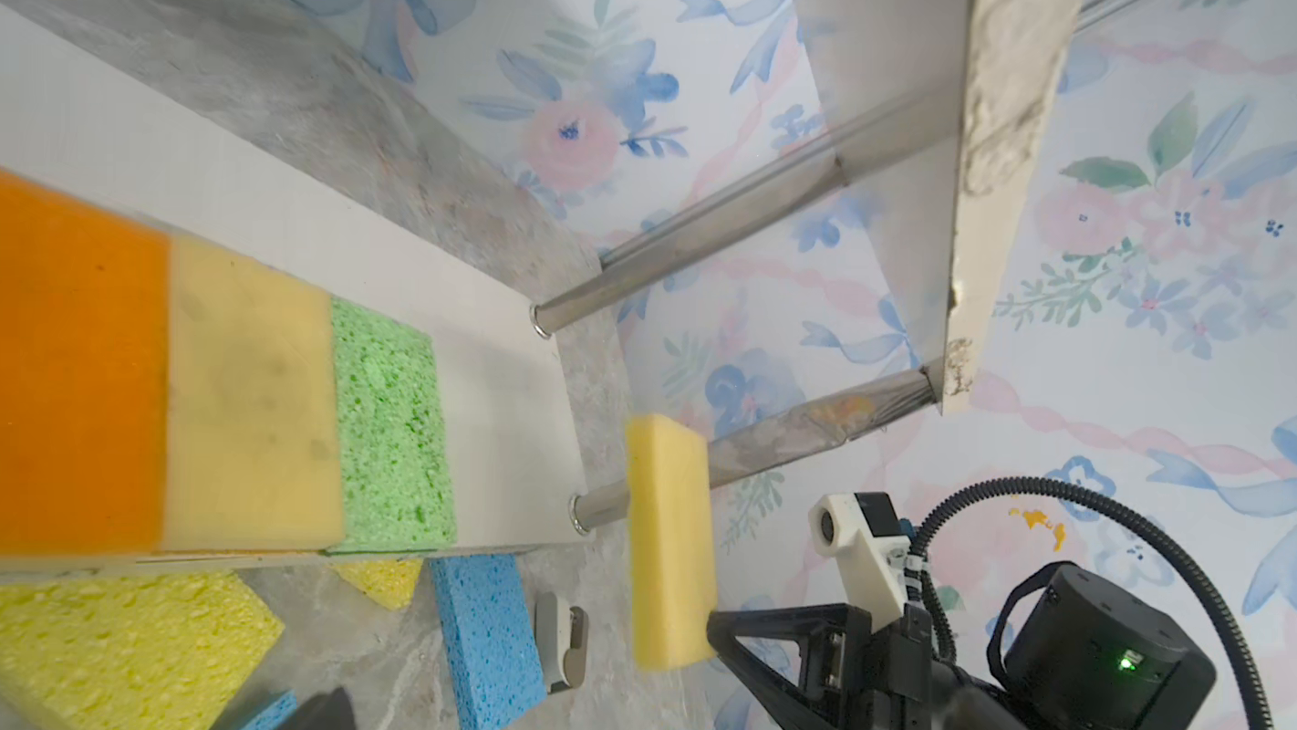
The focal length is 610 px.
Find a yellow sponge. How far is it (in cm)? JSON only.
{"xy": [664, 447], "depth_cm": 32.3}
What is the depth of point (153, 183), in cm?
25.8
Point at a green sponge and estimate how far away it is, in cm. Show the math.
Position in the image: (384, 364)
Endpoints: (394, 321), (394, 551)
Size in the image = 551 - 321 = 230 px
Real size ≈ 11.4 cm
Depth = focal length * real size / size in the image = 610 * 11.4 / 230 = 30.2 cm
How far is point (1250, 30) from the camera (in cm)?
67.6
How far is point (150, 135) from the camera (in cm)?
26.4
